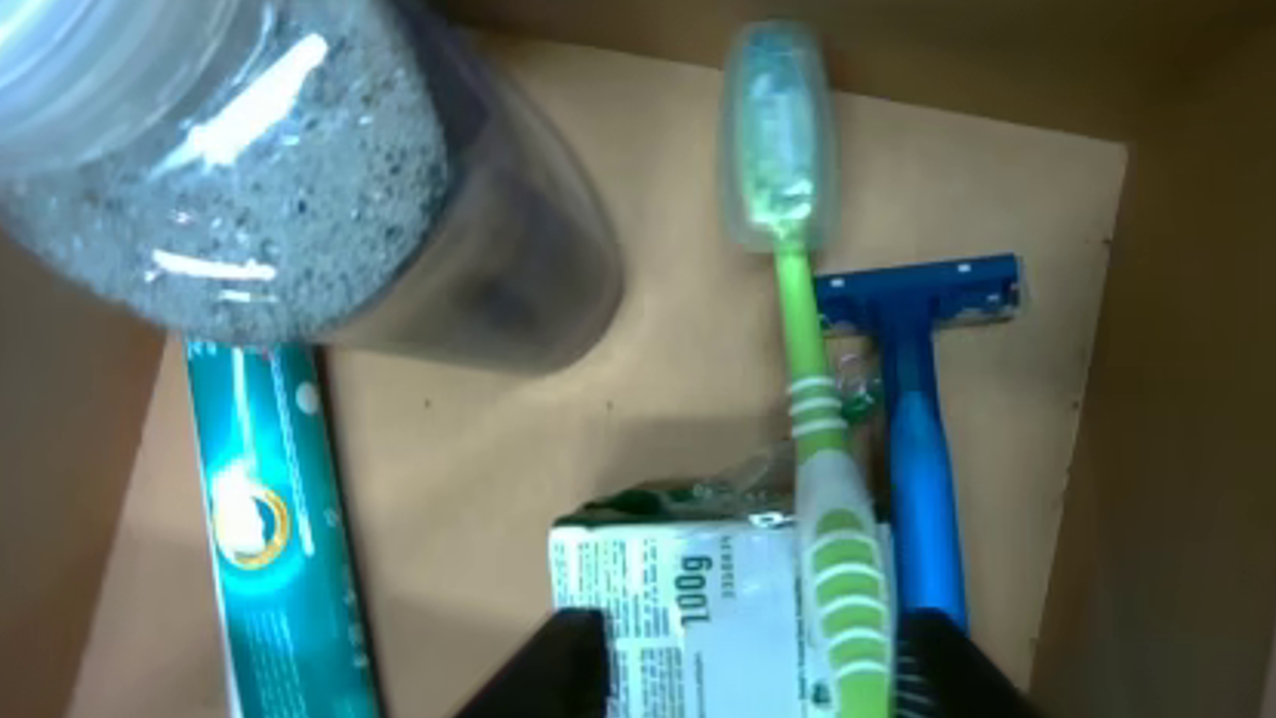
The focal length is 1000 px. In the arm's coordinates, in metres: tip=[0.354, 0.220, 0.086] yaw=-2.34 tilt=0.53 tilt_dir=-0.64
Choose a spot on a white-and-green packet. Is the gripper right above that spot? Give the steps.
White-and-green packet: pixel (698, 679)
Going straight down, the gripper lands at: (764, 561)
Gap right in the image ~ -0.010 m
Gap up in the image ~ -0.018 m
Image right, in the arm's axes = (cos(yaw), sin(yaw)) = (cos(-2.34), sin(-2.34)) = (-0.696, -0.718)
Image up, in the arm's axes = (-sin(yaw), cos(yaw)) = (0.718, -0.696)
Move = gap right * image right + gap up * image up = -0.010 * (-0.696, -0.718) + (-0.018) * (0.718, -0.696) = (-0.006, 0.020) m
Target = tip + move = (0.354, 0.220) + (-0.006, 0.020) = (0.348, 0.240) m
Length of the move = sqrt((-0.006)**2 + 0.020**2) = 0.021 m
Lined up (within 0.02 m)? 0.021 >= 0.02, so no
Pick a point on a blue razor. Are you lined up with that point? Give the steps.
Blue razor: pixel (923, 414)
Going straight down, the gripper lands at: (764, 561)
Gap right in the image ~ 0.027 m
Gap up in the image ~ 0.023 m
Image right, in the arm's axes = (cos(yaw), sin(yaw)) = (cos(-2.34), sin(-2.34)) = (-0.696, -0.718)
Image up, in the arm's axes = (-sin(yaw), cos(yaw)) = (0.718, -0.696)
Move = gap right * image right + gap up * image up = 0.027 * (-0.696, -0.718) + 0.023 * (0.718, -0.696) = (-0.002, -0.035) m
Target = tip + move = (0.354, 0.220) + (-0.002, -0.035) = (0.352, 0.185) m
Length of the move = sqrt((-0.002)**2 + (-0.035)**2) = 0.035 m
Lined up (within 0.02 m)? 0.035 >= 0.02, so no
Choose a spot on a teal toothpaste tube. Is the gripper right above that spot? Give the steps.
Teal toothpaste tube: pixel (282, 553)
Going straight down, the gripper lands at: (764, 561)
Gap right in the image ~ -0.088 m
Gap up in the image ~ -0.003 m
Image right, in the arm's axes = (cos(yaw), sin(yaw)) = (cos(-2.34), sin(-2.34)) = (-0.696, -0.718)
Image up, in the arm's axes = (-sin(yaw), cos(yaw)) = (0.718, -0.696)
Move = gap right * image right + gap up * image up = -0.088 * (-0.696, -0.718) + (-0.003) * (0.718, -0.696) = (0.059, 0.065) m
Target = tip + move = (0.354, 0.220) + (0.059, 0.065) = (0.413, 0.285) m
Length of the move = sqrt(0.059**2 + 0.065**2) = 0.088 m
Lined up (within 0.02 m)? 0.088 >= 0.02, so no
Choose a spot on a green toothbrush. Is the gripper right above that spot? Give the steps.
Green toothbrush: pixel (805, 368)
Going straight down, the gripper lands at: (764, 561)
Gap right in the image ~ 0.006 m
Gap up in the image ~ 0.031 m
Image right, in the arm's axes = (cos(yaw), sin(yaw)) = (cos(-2.34), sin(-2.34)) = (-0.696, -0.718)
Image up, in the arm's axes = (-sin(yaw), cos(yaw)) = (0.718, -0.696)
Move = gap right * image right + gap up * image up = 0.006 * (-0.696, -0.718) + 0.031 * (0.718, -0.696) = (0.018, -0.026) m
Target = tip + move = (0.354, 0.220) + (0.018, -0.026) = (0.372, 0.194) m
Length of the move = sqrt(0.018**2 + (-0.026)**2) = 0.032 m
Lined up (within 0.02 m)? 0.032 >= 0.02, so no
